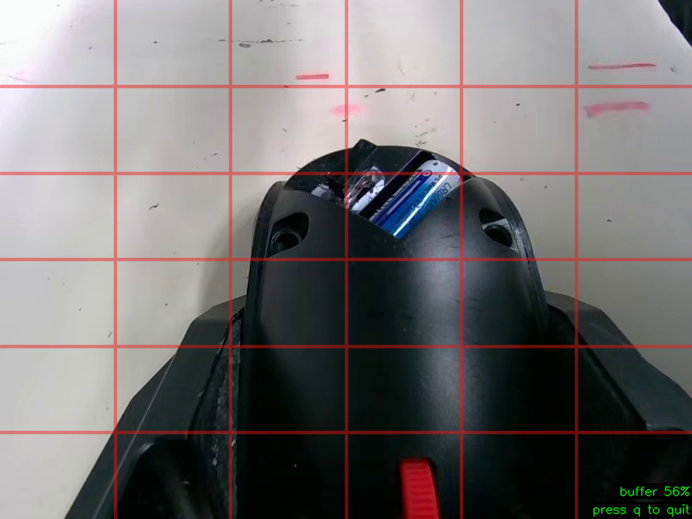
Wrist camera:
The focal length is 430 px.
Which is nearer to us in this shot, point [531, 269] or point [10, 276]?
Point [531, 269] is the nearer one.

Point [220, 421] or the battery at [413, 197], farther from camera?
The battery at [413, 197] sits farther back.

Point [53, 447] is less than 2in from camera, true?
No

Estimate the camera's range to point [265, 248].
Close to 3.4in.

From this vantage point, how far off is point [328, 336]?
The depth is 2.9in.

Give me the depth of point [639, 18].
The camera is 6.1in from point [639, 18].

